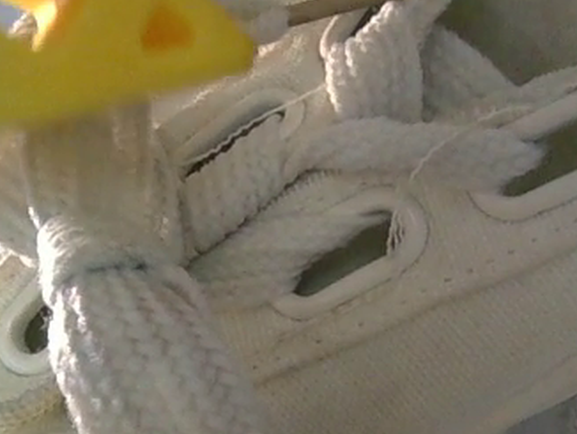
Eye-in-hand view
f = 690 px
The range from the camera to the point at (142,312) is 0.070 m.
The point at (508,6) has a depth from the camera of 0.096 m.
Seen from the camera, the point at (202,255) lies at a depth of 0.095 m.
The point at (85,215) has a depth from the camera of 0.079 m.
The estimated distance from the point at (400,93) to the point at (142,312) is 0.048 m.
